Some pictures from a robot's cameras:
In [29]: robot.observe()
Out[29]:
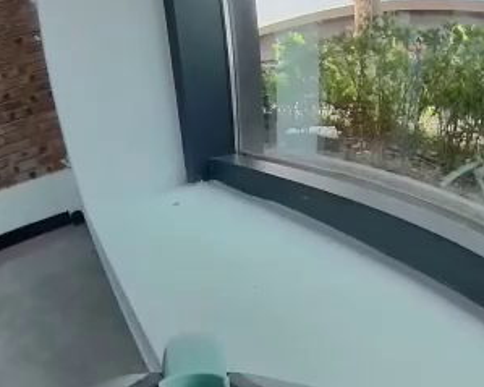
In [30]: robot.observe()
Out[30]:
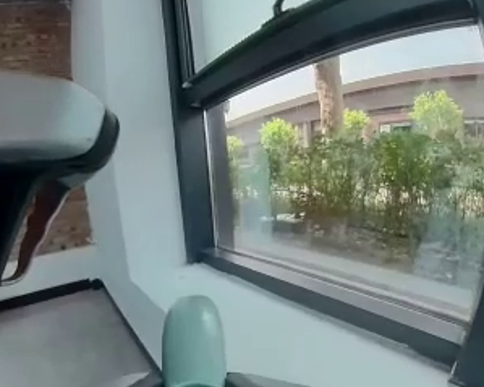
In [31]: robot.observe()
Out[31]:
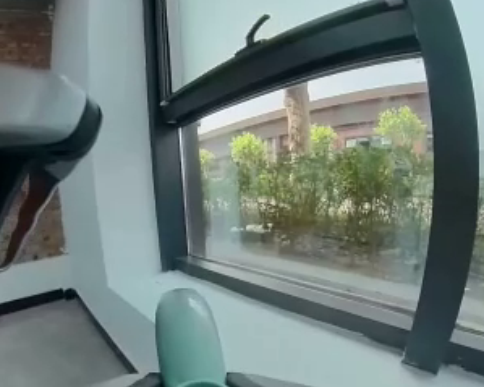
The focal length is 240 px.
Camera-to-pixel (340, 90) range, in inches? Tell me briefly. Roughly 23.4 in.
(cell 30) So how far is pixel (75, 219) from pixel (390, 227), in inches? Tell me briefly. My estimate is 74.8 in.
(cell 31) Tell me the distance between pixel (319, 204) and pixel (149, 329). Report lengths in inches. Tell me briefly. Straight line: 22.7 in.
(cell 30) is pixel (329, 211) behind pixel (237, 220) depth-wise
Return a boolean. false
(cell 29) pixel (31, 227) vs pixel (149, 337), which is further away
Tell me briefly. I think pixel (31, 227).
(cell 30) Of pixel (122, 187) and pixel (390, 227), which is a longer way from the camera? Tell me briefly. Pixel (122, 187), by depth.
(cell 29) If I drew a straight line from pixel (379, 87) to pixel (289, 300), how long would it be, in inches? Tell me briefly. Roughly 13.1 in.
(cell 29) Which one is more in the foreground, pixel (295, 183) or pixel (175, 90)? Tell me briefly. Closer: pixel (295, 183)
